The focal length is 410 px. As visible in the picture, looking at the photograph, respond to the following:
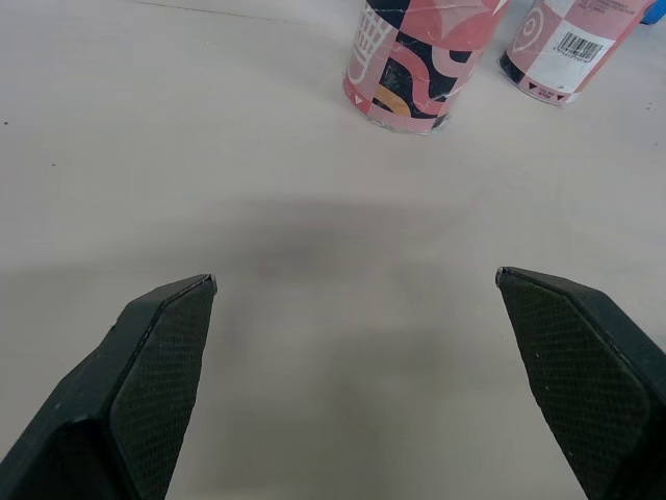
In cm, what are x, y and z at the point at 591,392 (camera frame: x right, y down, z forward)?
(4.3, 2.4, 6.8)

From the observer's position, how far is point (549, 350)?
0.081 meters

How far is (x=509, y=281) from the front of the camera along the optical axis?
3.91 inches

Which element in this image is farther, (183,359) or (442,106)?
(442,106)

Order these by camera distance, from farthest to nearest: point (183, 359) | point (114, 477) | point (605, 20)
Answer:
point (605, 20) → point (183, 359) → point (114, 477)

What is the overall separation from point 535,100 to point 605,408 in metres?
0.305

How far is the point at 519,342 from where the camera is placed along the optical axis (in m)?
0.096

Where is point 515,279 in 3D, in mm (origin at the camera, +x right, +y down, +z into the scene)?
(42, 7, 96)

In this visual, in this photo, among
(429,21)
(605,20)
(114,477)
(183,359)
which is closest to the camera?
(114,477)

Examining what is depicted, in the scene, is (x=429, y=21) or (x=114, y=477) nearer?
(x=114, y=477)

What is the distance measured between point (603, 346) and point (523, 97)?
0.969ft

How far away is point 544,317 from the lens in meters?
0.083

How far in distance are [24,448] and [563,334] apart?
0.285 ft

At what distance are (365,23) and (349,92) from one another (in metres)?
0.038

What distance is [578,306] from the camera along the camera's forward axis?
72mm

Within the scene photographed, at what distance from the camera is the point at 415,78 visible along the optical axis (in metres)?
0.204

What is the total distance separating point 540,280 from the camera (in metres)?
0.086

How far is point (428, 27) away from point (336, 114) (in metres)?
0.070

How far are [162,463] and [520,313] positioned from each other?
0.262 feet

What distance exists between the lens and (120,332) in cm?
6.8

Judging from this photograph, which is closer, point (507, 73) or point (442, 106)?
point (442, 106)

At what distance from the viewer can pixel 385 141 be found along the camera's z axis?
0.233 meters

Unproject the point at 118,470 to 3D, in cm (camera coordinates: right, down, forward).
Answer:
(-3.1, 3.2, 5.8)
